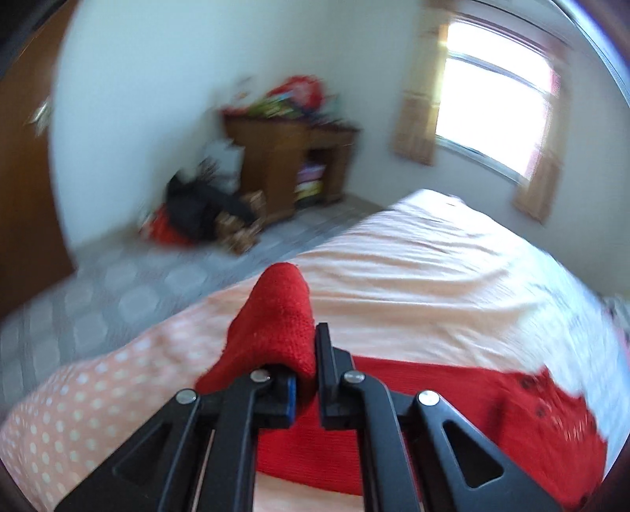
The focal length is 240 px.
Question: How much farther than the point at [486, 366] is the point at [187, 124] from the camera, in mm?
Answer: 1015mm

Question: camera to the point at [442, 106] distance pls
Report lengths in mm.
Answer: 1405mm

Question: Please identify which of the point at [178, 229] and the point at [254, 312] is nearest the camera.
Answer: the point at [254, 312]

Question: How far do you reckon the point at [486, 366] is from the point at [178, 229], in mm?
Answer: 1430mm

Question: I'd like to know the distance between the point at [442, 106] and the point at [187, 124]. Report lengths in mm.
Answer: 1923mm

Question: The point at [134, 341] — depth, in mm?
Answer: 162mm

